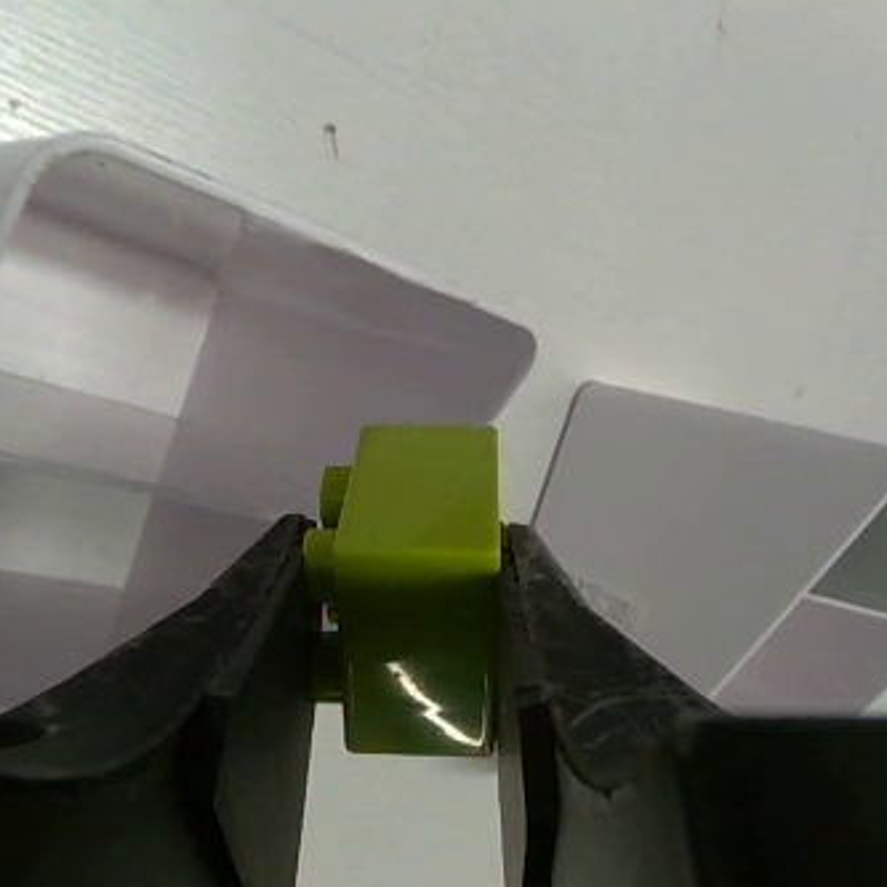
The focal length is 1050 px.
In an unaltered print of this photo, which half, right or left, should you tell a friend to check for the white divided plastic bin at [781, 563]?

Right.

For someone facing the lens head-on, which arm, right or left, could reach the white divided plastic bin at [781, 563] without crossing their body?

Left.

